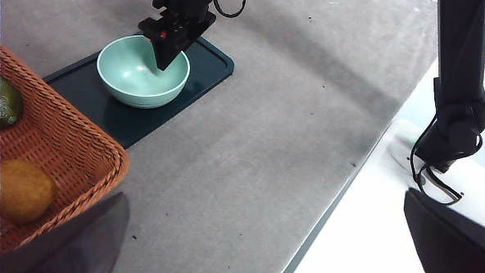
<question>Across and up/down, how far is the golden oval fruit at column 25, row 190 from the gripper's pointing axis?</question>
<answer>left 247 millimeters, then down 137 millimeters</answer>
